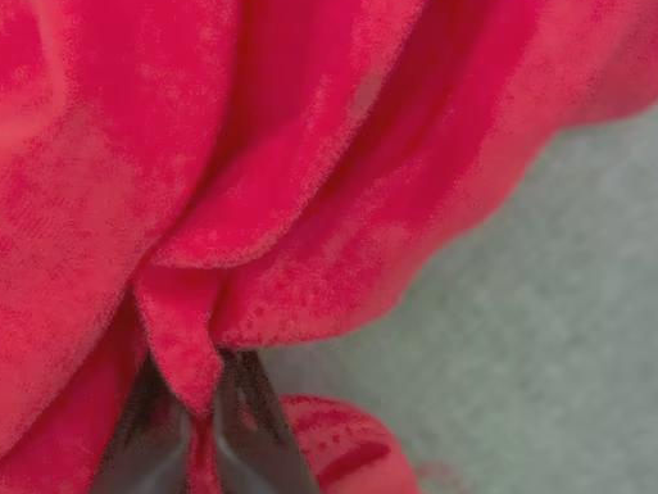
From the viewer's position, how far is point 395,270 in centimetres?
10.9

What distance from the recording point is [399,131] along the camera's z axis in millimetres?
105

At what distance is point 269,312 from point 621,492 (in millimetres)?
78

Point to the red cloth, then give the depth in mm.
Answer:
(209, 116), 98 mm

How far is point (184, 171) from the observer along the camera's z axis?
0.098 m

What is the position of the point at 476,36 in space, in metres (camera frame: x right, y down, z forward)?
(0.022, -0.032, 0.107)

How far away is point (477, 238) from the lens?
12.0 cm

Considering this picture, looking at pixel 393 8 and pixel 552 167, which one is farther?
pixel 552 167

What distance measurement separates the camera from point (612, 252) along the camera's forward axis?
122mm

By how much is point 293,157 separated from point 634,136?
62mm

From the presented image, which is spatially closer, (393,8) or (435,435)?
(393,8)

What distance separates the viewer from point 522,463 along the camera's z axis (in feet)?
0.409

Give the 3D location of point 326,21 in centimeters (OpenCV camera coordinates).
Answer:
(-0.1, -3.4, 10.1)

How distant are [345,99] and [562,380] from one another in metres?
0.067

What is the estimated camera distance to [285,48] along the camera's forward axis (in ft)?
0.339

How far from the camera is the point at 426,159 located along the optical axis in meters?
0.104

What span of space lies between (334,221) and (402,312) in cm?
2.6
